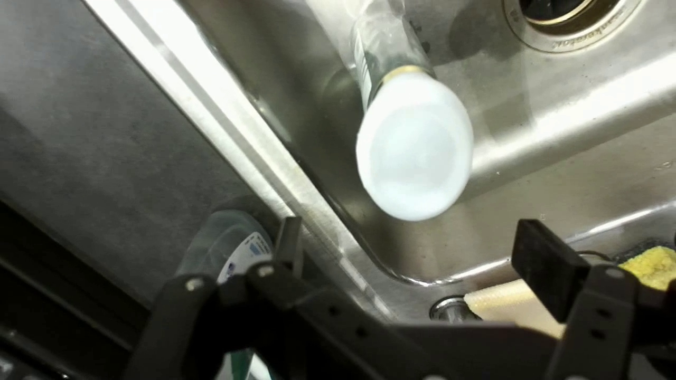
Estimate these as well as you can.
Query: Would a block dropped immediately to the image-right of the white cap seen at (416, 138) crowd the space between the white cap seen at (416, 138) and the drain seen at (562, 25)?
Result: yes
Query: Suppose the image is cut down the middle and the two halves trade places. Would the drain then sit in the right-hand half?
Result: no
